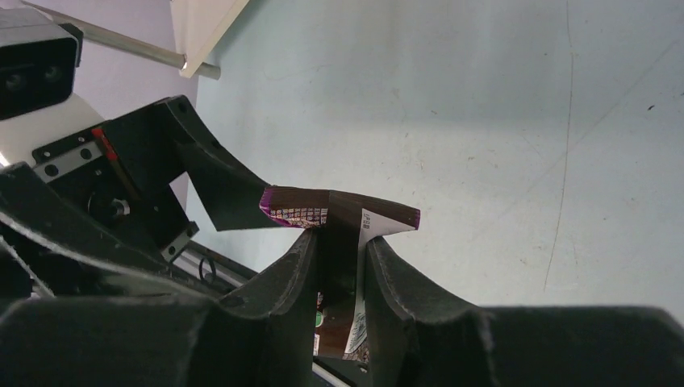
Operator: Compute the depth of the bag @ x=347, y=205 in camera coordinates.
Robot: 130 mm
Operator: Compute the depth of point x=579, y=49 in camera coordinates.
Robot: 271 mm
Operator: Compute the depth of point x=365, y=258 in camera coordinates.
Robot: 123 mm
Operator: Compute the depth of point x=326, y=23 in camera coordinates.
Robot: 465 mm
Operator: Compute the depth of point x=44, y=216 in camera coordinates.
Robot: 145 mm
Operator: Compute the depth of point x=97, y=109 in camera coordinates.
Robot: 659 mm
